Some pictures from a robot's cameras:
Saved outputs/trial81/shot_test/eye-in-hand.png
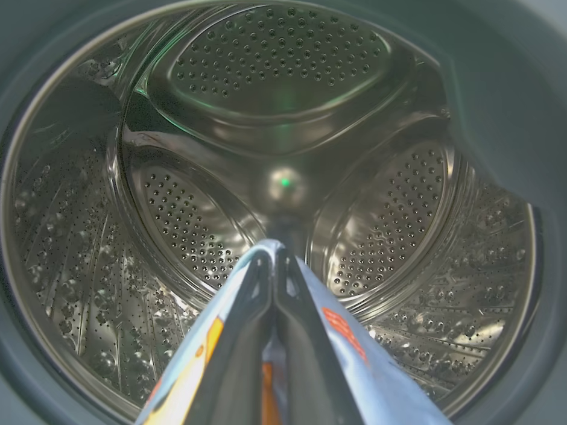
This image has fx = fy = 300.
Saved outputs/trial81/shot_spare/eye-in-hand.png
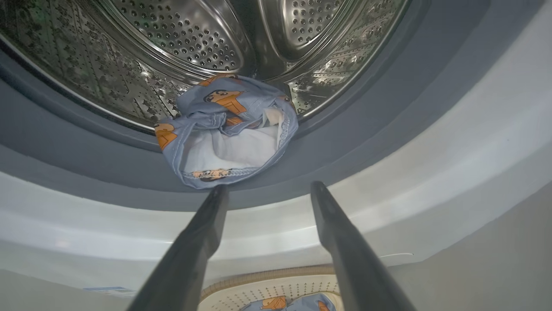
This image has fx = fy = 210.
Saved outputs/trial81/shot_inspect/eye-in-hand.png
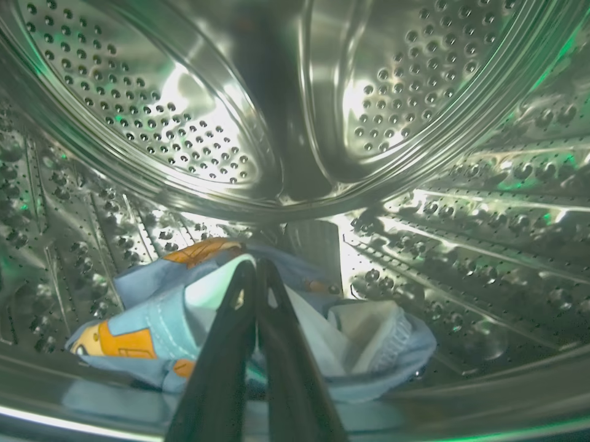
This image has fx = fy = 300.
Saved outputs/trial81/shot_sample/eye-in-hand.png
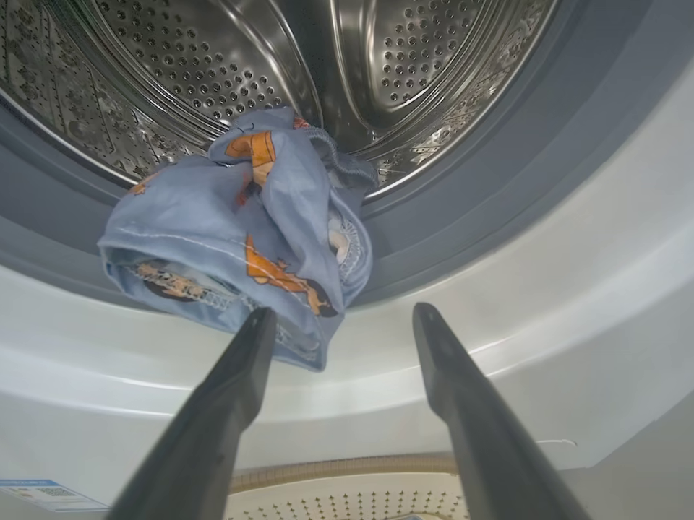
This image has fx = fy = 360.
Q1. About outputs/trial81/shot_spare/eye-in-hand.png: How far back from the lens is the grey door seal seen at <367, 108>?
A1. 16.4 centimeters

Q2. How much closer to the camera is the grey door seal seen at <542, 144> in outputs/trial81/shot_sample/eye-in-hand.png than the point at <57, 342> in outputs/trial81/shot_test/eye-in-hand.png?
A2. 7.6 centimeters

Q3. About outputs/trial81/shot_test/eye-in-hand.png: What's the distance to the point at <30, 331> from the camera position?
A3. 19.6 centimeters

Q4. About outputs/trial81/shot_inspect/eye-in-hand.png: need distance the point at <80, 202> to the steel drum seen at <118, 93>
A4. 12.2 centimeters

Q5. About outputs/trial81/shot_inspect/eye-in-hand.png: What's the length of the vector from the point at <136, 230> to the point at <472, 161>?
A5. 33.6 centimeters

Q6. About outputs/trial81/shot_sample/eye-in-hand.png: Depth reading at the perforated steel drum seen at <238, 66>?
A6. 40.7 centimeters

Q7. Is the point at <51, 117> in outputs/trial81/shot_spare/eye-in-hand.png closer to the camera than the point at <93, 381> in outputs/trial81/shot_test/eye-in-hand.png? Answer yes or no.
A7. yes

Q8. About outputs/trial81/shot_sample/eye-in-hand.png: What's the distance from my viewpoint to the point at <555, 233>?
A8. 16.0 centimeters

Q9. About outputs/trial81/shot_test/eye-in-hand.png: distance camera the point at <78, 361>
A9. 23.0 centimeters

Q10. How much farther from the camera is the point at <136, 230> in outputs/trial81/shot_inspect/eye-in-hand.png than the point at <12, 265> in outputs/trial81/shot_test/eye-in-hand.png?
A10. 11.6 centimeters

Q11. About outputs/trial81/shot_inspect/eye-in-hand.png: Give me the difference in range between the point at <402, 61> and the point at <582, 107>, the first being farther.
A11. 6.7 centimeters

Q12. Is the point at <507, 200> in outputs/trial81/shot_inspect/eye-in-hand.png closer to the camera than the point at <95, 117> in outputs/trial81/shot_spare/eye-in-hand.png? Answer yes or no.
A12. no

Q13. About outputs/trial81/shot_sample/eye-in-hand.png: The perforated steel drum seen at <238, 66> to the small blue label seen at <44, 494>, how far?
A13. 47.4 centimeters

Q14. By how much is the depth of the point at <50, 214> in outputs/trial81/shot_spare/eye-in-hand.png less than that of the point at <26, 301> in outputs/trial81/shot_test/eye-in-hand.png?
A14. 2.8 centimeters

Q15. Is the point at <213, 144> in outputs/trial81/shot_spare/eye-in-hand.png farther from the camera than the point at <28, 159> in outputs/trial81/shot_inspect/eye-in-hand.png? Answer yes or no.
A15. no

